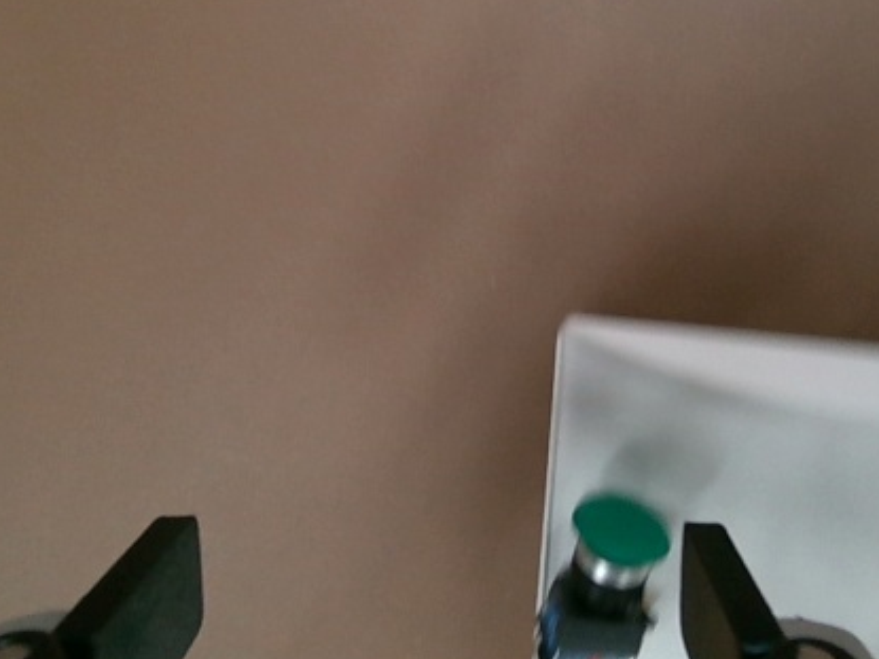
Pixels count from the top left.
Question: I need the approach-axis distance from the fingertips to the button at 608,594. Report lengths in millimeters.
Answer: 143 mm forward.

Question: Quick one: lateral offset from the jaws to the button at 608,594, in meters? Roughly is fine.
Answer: My estimate is 0.05 m right.

